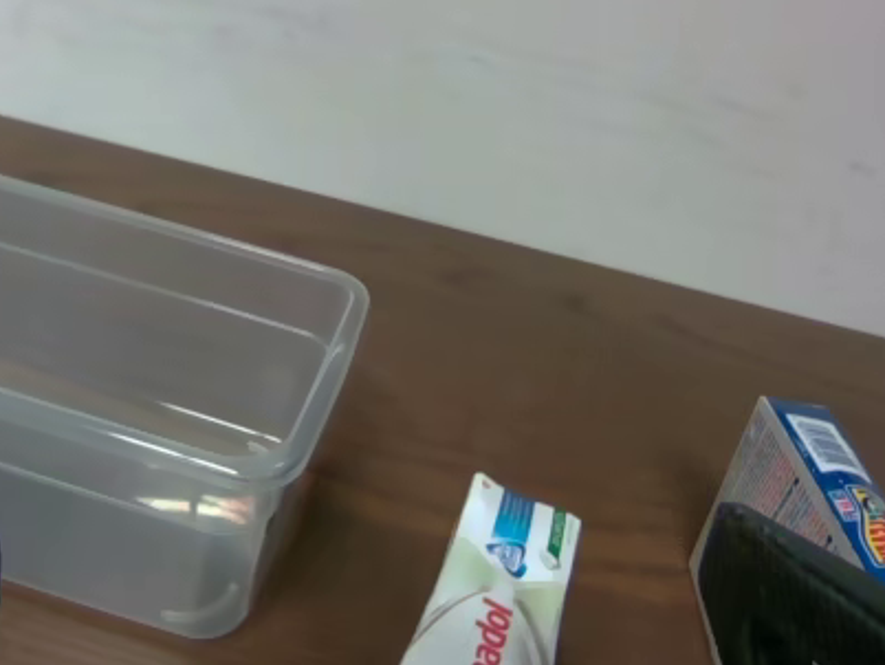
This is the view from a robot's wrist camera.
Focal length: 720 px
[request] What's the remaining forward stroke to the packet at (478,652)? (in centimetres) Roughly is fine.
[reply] Approximately 10 cm.
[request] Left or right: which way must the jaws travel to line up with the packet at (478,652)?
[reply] Right, no doubt.
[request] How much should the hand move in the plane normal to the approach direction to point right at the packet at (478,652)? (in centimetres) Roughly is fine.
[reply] You'd move 4 cm to the right and 14 cm down.
